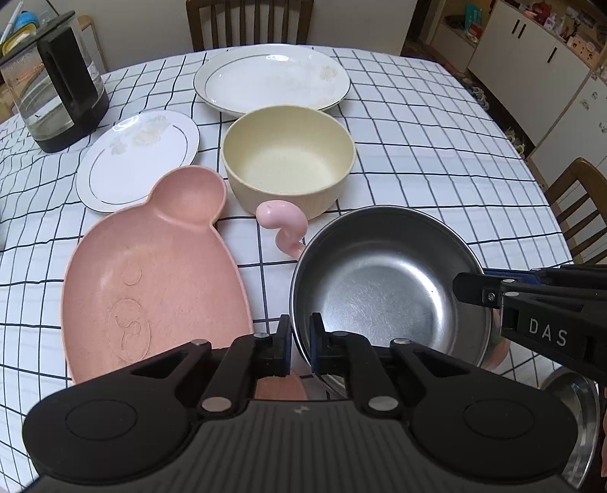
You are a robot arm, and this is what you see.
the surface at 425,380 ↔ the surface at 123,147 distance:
36.4 cm
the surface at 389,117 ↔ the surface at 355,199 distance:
16.2 cm
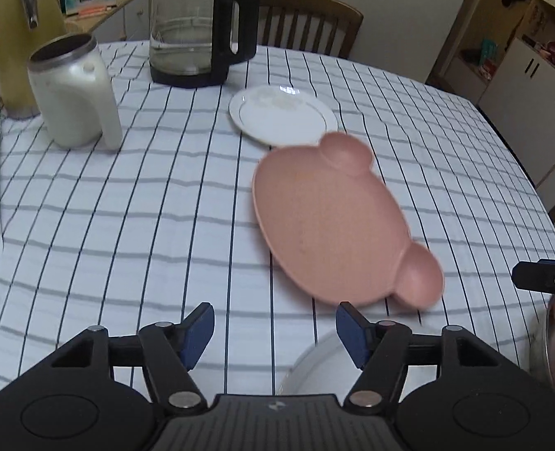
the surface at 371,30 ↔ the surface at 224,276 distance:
127.0 cm
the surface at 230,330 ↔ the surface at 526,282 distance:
24.6 cm
